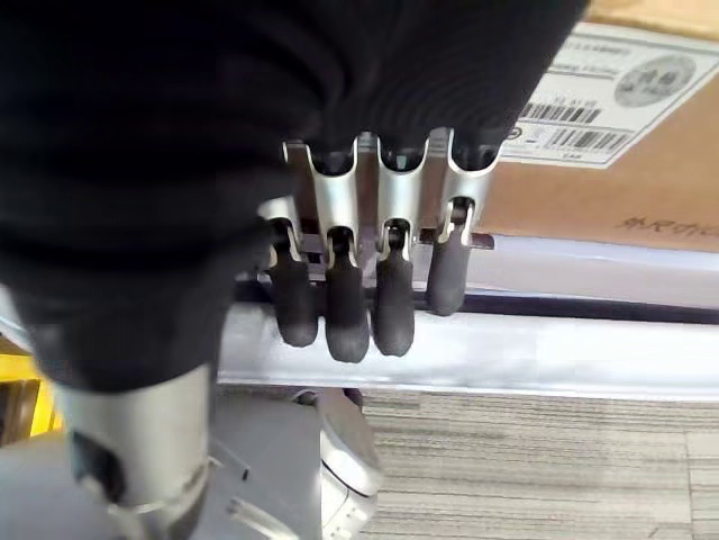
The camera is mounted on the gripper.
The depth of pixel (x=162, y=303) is 55 millimetres.
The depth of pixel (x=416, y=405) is 612 millimetres.
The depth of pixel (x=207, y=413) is 75 millimetres.
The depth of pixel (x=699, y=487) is 617 millimetres.
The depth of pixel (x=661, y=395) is 146 millimetres.
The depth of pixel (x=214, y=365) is 72 millimetres.
